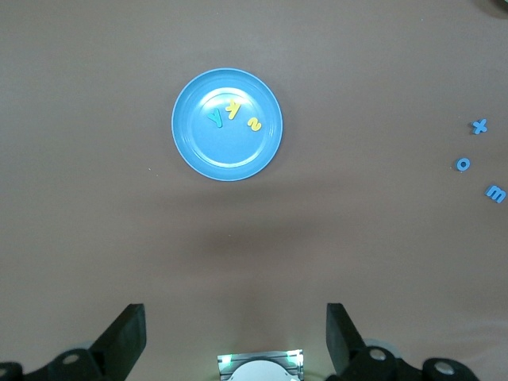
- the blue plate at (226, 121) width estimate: 0.20 m
